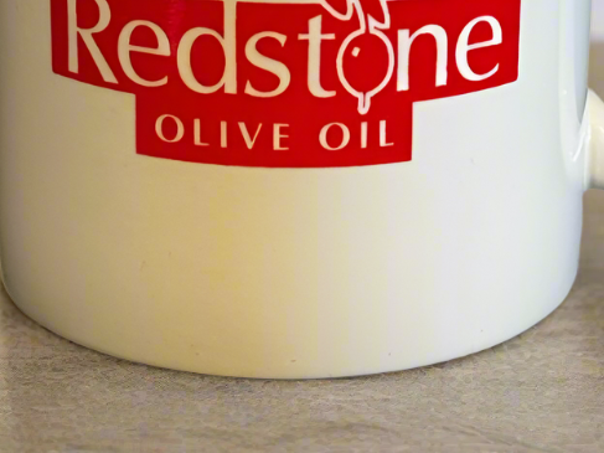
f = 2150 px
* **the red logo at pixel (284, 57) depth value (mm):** 264
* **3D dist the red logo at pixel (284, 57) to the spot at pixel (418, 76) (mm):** 17
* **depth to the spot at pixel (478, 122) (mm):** 275
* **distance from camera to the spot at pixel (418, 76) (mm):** 267
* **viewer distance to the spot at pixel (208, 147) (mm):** 268
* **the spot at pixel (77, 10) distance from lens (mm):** 271
